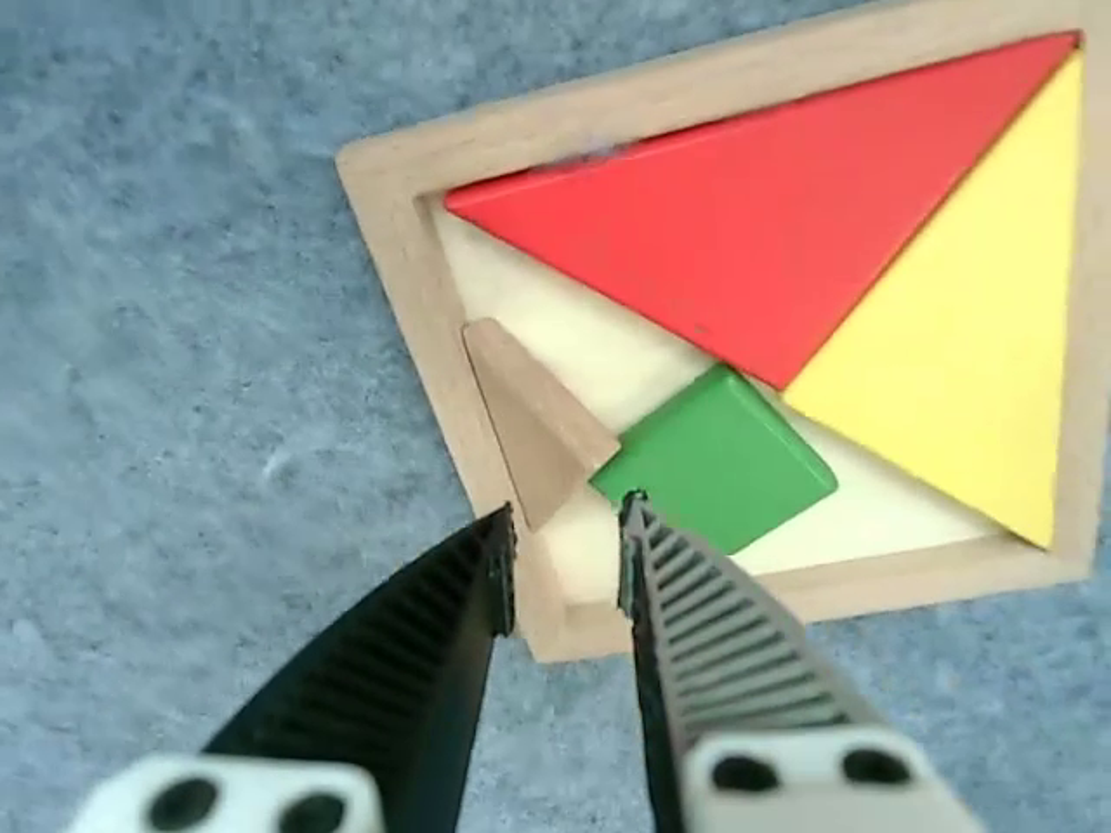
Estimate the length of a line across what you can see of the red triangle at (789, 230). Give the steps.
Actual span ≈ 4.1 cm
Edges: (759, 112), (820, 345)
Apparent span = √((820 - 759)² + (345 - 112)²) = 241 px
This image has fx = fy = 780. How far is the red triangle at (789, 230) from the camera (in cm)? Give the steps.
Distance from the camera = focal length × actual span / apparent span = 780 × 4.1 / 241 = 13.3 cm
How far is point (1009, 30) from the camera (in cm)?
11.2
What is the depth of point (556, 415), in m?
0.147
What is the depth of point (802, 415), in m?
0.154
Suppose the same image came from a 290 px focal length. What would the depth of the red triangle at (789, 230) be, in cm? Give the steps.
Distance from the camera = focal length × actual span / apparent span = 290 × 4.1 / 241 = 4.9 cm
